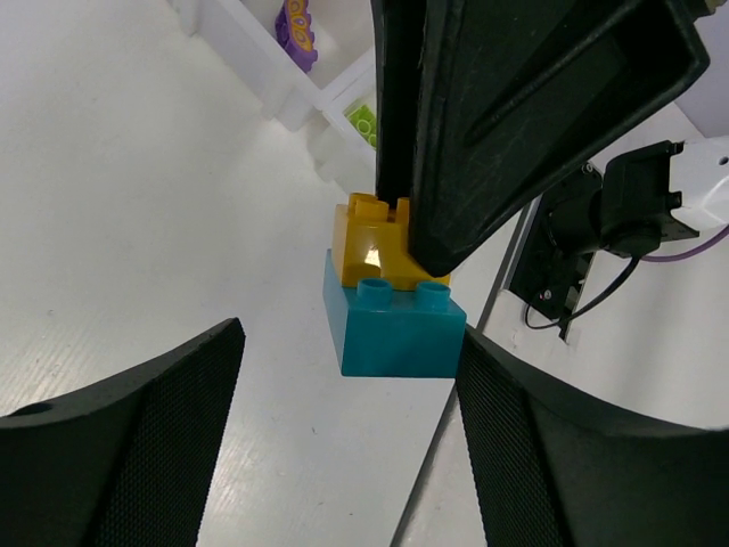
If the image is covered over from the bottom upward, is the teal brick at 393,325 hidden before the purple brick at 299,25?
yes

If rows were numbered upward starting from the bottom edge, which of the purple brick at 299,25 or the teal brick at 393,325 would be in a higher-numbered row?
the purple brick

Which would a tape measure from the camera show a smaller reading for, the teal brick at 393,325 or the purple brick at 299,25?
the teal brick

